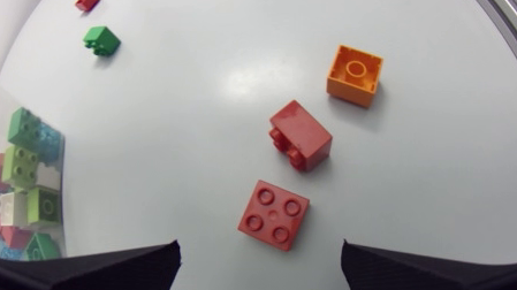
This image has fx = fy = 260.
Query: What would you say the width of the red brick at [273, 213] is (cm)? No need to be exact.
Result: Around 3 cm
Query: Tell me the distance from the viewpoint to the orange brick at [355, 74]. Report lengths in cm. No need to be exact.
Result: Around 16 cm
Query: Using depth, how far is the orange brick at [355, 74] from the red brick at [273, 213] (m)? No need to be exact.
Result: Around 0.11 m
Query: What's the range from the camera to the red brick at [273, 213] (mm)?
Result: Around 143 mm
